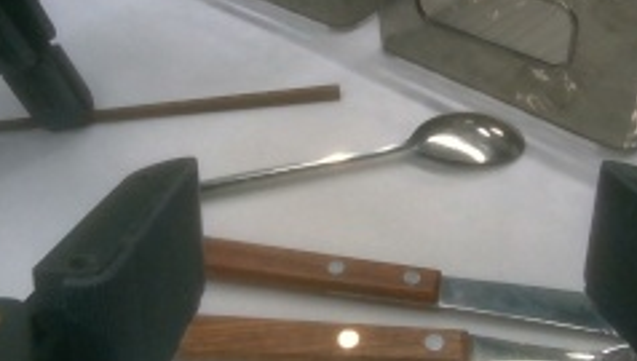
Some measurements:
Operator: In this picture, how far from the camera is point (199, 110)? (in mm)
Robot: Maybe 310 millimeters.
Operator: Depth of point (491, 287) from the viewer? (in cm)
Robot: The depth is 20.2 centimeters.
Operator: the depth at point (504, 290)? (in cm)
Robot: Its depth is about 20.1 centimeters.
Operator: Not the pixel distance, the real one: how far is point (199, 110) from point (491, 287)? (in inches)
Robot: 7.1 inches
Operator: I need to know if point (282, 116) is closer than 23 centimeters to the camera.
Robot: no
